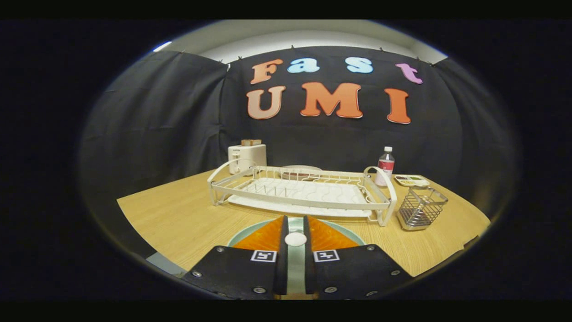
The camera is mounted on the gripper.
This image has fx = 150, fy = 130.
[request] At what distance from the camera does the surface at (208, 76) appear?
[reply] The surface at (208, 76) sits 0.930 m from the camera.
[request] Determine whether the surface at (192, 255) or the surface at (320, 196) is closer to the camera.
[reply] Of the surface at (320, 196) and the surface at (192, 255), the one nearer the lens is the surface at (192, 255).
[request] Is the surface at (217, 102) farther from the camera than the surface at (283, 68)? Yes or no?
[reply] Yes
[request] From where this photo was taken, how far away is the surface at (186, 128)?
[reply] The distance between the lens and the surface at (186, 128) is 0.883 m.
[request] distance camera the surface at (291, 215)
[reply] The z-distance from the camera to the surface at (291, 215) is 0.333 m.
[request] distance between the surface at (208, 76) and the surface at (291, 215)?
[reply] The 3D distance between the surface at (208, 76) and the surface at (291, 215) comes to 1.306 m.
